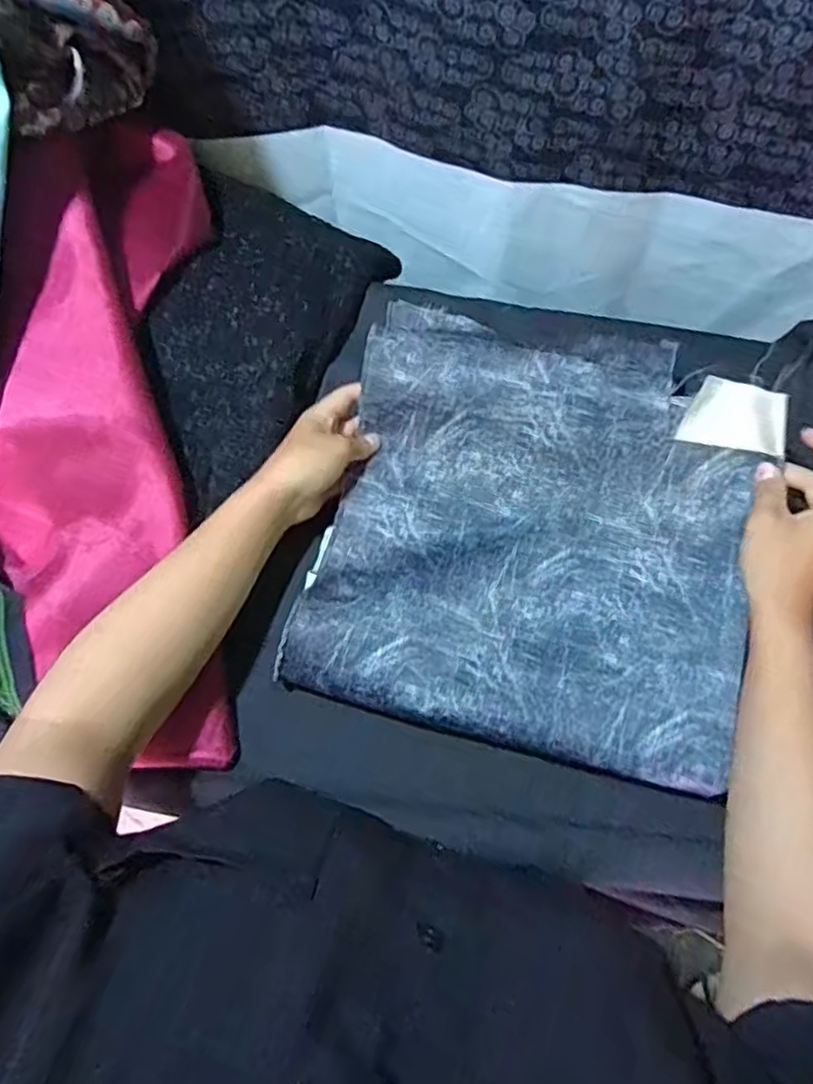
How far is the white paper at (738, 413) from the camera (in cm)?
46.2
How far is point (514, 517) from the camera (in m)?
0.455
